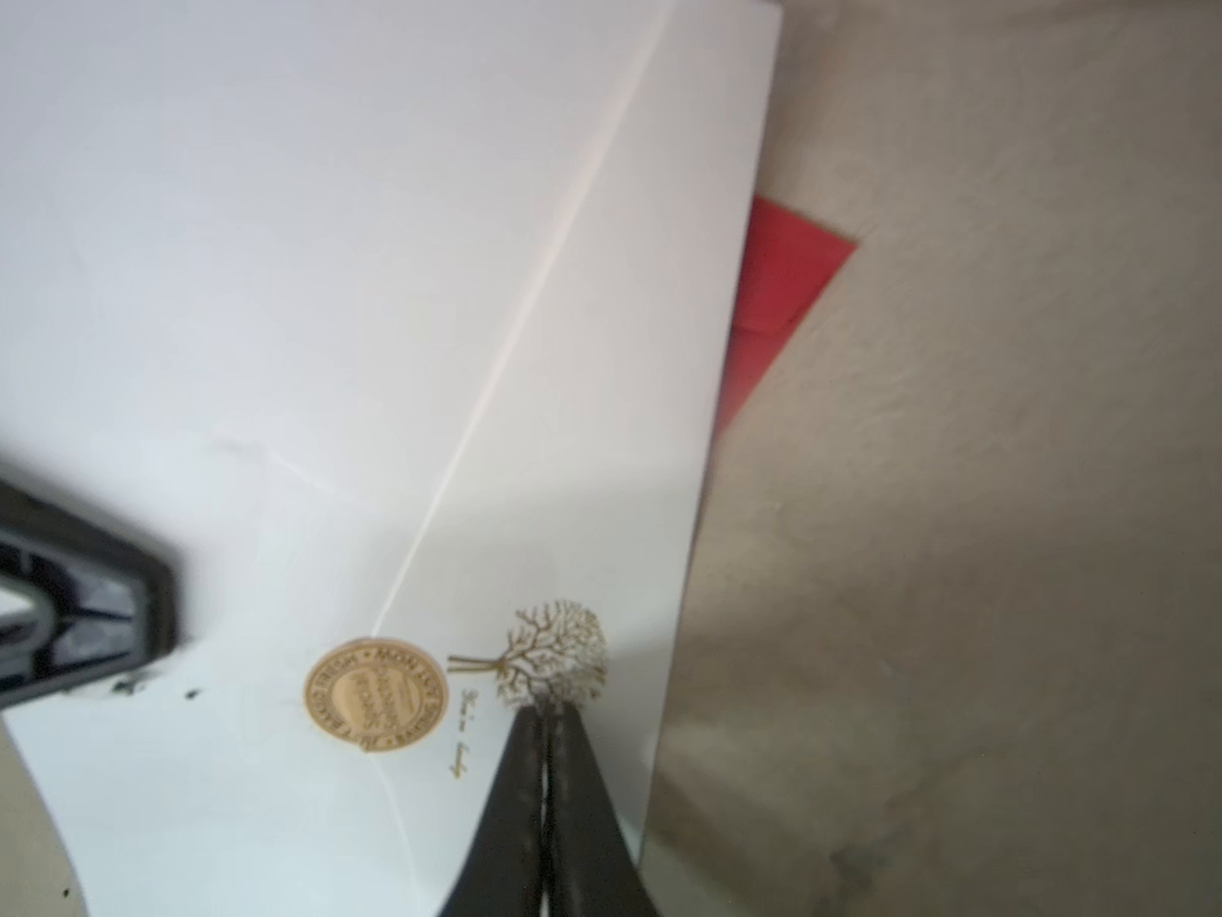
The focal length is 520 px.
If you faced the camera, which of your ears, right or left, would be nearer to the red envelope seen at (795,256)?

left

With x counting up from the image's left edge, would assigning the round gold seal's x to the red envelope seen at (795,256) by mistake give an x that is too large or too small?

too small

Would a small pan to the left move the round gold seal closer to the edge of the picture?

no

